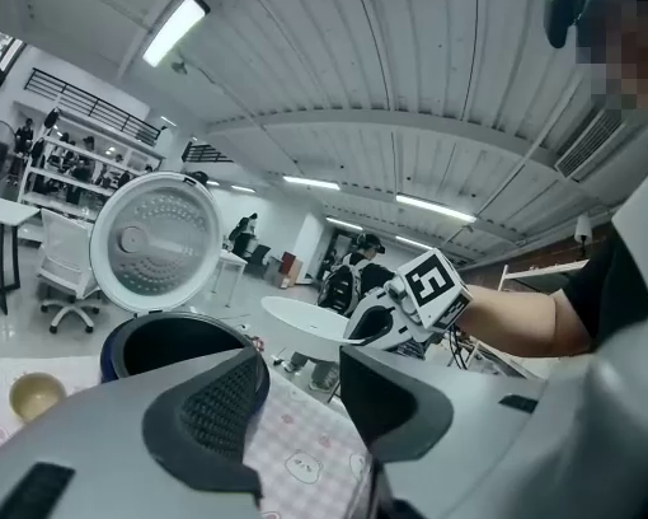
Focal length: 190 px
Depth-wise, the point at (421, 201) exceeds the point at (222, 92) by 1.17 metres.
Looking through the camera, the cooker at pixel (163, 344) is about 0.27 metres away.
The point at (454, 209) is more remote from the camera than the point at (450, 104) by 1.23 metres.
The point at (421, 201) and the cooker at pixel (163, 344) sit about 3.25 metres from each other.
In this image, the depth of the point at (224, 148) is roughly 3.19 metres.
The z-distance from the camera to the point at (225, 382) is 0.06 metres.
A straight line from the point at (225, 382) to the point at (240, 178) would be 4.91 metres long.
